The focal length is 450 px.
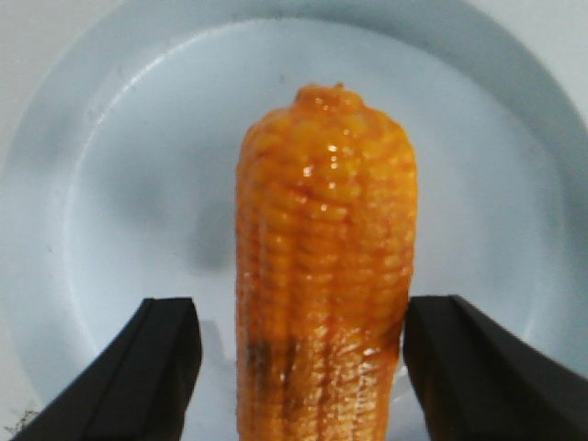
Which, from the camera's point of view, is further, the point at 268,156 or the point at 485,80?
the point at 485,80

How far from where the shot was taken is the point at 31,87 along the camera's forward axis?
0.146 metres

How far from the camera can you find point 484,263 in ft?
0.448

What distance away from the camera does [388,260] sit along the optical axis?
98mm

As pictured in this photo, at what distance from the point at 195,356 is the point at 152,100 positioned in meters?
0.080

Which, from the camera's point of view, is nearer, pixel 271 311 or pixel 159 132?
pixel 271 311

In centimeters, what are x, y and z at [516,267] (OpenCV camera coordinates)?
(6.7, 1.7, 13.6)

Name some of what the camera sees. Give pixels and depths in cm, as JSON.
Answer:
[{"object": "plate", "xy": [138, 184], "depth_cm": 14.7}, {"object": "corn", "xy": [325, 257], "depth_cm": 9.3}]

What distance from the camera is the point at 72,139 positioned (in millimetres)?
147

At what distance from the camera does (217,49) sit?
137 millimetres

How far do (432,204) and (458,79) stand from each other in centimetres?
3.6

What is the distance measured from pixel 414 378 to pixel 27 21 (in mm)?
152

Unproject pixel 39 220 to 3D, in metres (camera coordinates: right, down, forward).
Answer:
(-0.084, 0.003, 0.153)

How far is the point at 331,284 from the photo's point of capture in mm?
95

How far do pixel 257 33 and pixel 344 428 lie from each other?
0.357ft

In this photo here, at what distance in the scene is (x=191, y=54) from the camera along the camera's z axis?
0.138 metres

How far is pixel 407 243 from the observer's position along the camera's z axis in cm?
10.1

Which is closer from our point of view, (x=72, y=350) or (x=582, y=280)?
(x=582, y=280)
